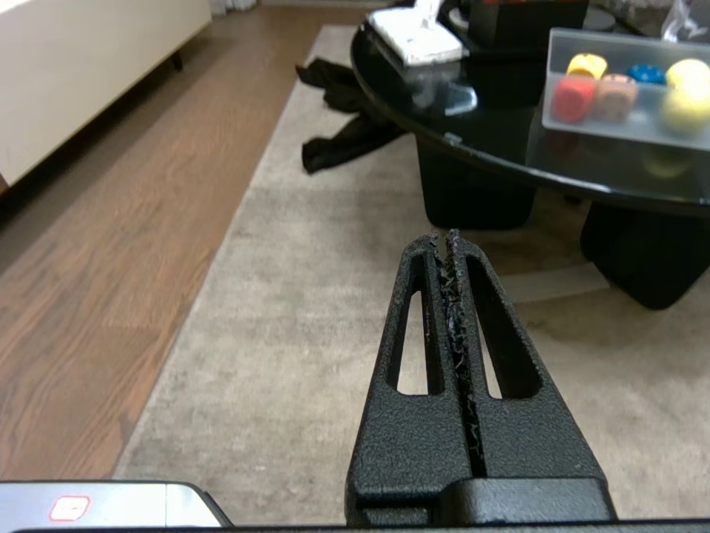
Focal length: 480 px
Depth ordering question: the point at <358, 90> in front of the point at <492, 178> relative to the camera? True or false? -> false
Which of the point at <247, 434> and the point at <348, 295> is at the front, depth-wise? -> the point at <247, 434>
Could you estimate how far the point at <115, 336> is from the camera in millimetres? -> 976 mm
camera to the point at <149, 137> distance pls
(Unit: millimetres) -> 1533 mm
